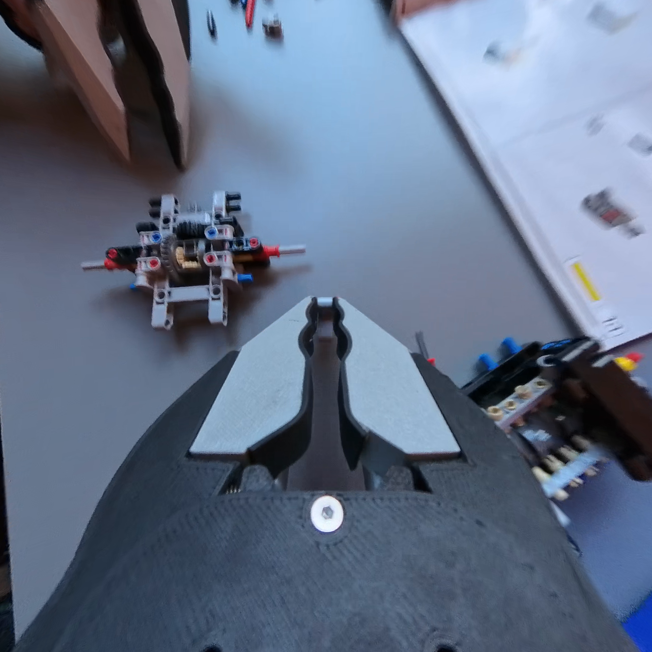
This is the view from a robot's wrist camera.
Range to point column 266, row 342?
0.100m
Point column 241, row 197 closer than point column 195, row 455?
no
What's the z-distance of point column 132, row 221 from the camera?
0.189m
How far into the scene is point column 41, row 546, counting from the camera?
0.154m
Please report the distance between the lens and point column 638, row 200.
0.157m
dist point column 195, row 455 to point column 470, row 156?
0.218m
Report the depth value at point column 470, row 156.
0.177m
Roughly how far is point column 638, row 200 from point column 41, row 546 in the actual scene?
0.392m
